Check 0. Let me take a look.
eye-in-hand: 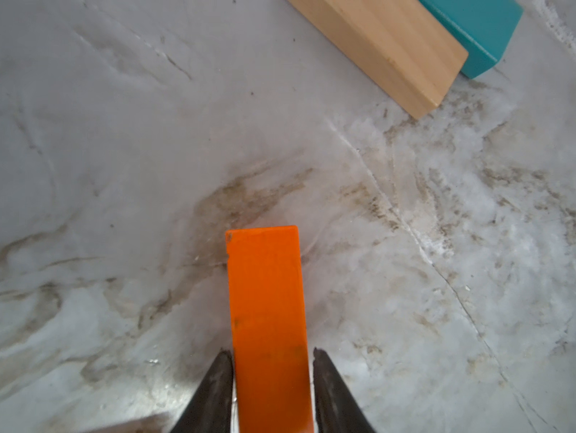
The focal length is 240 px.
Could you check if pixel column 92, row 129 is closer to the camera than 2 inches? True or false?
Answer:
false
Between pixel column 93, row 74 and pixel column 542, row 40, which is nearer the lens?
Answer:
pixel column 93, row 74
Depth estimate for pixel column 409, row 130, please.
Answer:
5.0 inches
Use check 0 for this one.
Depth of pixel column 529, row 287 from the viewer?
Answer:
5.6 inches
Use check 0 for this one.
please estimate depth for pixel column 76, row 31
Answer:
3.6 inches
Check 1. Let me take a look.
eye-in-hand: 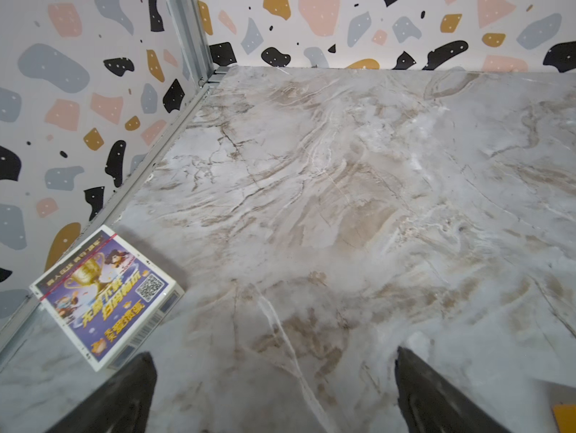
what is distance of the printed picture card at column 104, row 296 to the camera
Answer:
6.0 inches
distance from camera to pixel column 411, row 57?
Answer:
14.4 inches
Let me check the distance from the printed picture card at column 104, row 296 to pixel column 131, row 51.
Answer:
11.9 inches
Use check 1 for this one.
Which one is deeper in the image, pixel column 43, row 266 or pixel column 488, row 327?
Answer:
pixel column 43, row 266
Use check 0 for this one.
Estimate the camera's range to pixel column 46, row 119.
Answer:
3.5 inches
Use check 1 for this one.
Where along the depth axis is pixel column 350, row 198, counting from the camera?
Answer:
8.7 inches
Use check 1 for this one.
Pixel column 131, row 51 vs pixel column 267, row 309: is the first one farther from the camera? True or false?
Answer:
true
